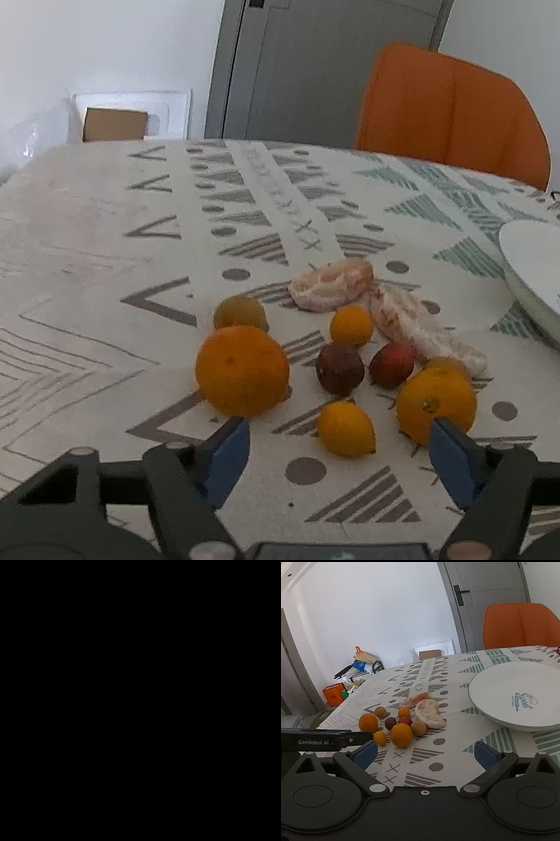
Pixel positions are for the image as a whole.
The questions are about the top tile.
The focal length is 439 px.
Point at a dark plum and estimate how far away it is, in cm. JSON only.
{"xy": [340, 368], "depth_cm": 21.5}
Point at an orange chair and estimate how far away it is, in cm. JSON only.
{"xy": [452, 111], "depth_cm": 81.3}
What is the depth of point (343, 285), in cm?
26.8
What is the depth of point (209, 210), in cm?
33.4
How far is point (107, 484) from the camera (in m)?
0.08
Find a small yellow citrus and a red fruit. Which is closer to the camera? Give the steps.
Small yellow citrus: at (346, 428), depth ≈ 18.9 cm
Red fruit: at (391, 364), depth ≈ 22.7 cm
Depths: 18.9 < 22.7
Closer: small yellow citrus
